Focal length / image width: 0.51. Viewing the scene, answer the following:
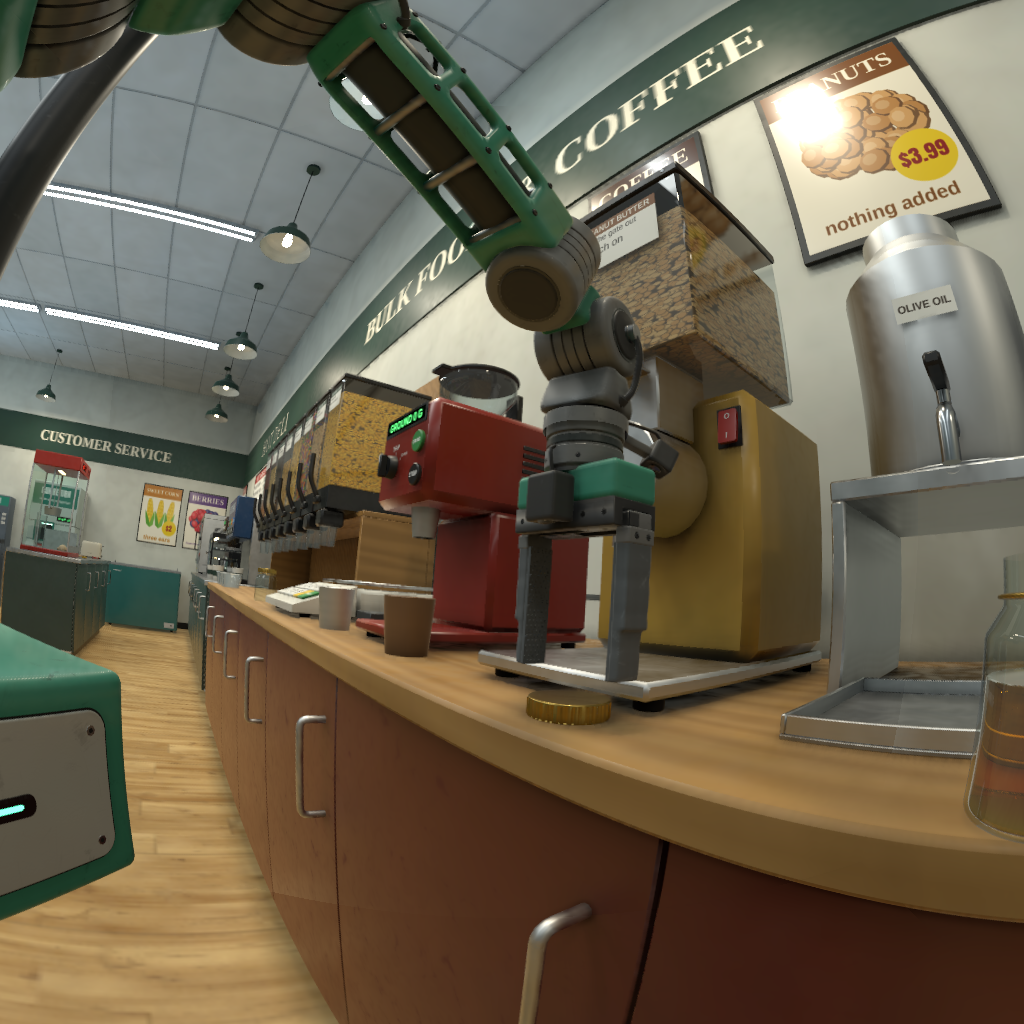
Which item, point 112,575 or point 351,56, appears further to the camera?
point 112,575

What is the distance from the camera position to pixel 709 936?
0.197 meters

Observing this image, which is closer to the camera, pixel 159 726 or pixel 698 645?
pixel 698 645

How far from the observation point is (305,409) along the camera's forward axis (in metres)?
4.257

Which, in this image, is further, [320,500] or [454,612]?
[320,500]

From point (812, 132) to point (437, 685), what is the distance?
1.348 m

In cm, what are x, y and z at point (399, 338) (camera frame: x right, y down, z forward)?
(-60.5, -93.2, 262.9)

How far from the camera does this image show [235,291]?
170.50 inches

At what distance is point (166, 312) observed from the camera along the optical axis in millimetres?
4597

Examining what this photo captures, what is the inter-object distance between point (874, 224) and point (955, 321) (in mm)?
610

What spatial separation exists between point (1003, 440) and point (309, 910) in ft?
4.076

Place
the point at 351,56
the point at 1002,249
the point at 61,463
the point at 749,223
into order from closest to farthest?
the point at 351,56, the point at 1002,249, the point at 749,223, the point at 61,463

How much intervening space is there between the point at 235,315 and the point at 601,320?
5.745 metres

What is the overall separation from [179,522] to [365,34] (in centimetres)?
826.1

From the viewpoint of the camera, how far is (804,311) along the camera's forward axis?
0.877 meters

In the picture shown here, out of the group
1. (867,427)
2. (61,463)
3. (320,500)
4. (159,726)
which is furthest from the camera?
(61,463)

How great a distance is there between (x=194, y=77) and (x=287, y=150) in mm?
869

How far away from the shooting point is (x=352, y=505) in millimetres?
1789

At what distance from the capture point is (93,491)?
19.513 ft

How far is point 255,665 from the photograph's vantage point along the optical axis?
1.222 meters

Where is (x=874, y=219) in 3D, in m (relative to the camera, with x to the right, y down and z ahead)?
(0.715, -0.577, 0.728)

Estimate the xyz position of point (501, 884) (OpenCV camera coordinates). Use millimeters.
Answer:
(-8, 294, 335)

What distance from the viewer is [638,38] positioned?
1.378 m
